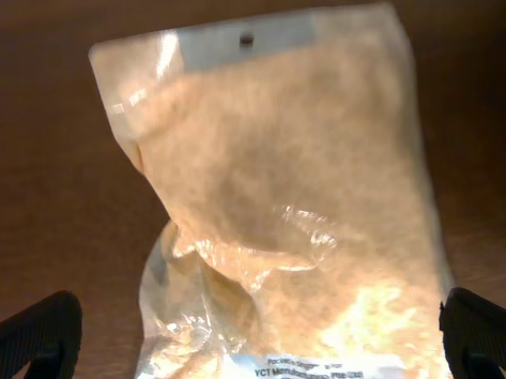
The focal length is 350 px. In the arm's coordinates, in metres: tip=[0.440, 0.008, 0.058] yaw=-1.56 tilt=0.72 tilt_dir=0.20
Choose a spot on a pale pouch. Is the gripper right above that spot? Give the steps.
Pale pouch: pixel (259, 104)
Spot straight below the gripper: (290, 298)
Error right in the picture ≈ -0.013 m
Error up in the picture ≈ 0.085 m
Picture right, in the arm's axes = (cos(yaw), sin(yaw)) = (cos(-1.56), sin(-1.56)) = (0.011, -1.000)
Picture up, in the arm's axes = (-sin(yaw), cos(yaw)) = (1.000, 0.011)
Move = error right × picture right + error up × picture up = -0.013 × (0.011, -1.000) + 0.085 × (1.000, 0.011) = (0.085, 0.014) m
Target = tip + move = (0.440, 0.008) + (0.085, 0.014) = (0.525, 0.022) m
Distance to move = √(0.085² + 0.014²) = 0.086 m
Lined up (within 0.02 m)? 0.086 ≥ 0.02, so no
